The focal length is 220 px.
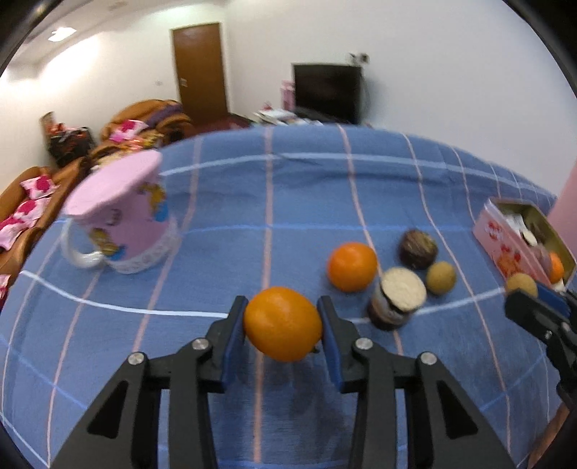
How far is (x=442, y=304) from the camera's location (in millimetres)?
138

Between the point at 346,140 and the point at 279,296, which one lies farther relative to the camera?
the point at 346,140

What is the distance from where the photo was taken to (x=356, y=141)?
0.231 m

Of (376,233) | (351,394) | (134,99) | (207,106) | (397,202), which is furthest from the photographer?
(207,106)

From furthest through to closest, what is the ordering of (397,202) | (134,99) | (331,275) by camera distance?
(134,99)
(397,202)
(331,275)

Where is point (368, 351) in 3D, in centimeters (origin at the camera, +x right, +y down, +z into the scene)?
(3.2, 4.0, 7.2)

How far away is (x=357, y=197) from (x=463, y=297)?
148 millimetres

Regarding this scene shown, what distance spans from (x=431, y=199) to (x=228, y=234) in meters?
0.236

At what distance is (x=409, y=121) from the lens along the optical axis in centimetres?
104.3

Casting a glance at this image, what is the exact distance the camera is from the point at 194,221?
216 millimetres

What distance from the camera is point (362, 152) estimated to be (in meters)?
0.228

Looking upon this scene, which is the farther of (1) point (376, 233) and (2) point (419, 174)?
(2) point (419, 174)

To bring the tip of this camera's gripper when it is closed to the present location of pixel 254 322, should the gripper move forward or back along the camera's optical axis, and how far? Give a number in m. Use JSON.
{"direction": "back", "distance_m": 0.035}

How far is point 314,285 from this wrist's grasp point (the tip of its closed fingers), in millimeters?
36

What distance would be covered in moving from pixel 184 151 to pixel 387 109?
4.741ft

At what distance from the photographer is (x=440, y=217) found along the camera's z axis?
0.694 ft

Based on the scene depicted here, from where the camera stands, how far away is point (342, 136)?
0.764 feet

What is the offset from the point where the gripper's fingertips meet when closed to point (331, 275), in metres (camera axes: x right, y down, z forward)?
(0.034, -0.015, 0.016)

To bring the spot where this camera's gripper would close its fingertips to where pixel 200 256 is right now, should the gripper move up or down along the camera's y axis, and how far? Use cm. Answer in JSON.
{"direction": "up", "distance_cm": 2.6}

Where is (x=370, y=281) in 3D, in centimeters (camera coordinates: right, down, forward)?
(6.1, 2.4, 14.3)

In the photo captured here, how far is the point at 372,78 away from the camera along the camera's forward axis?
3.575ft

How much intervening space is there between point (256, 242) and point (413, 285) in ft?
0.419

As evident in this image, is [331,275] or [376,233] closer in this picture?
[331,275]

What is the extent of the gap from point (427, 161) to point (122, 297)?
0.364 metres

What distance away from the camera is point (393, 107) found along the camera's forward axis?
1085 mm

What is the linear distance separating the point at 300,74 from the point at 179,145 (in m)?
1.807

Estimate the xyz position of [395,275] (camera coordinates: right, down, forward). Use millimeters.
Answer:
(74, 18, 129)
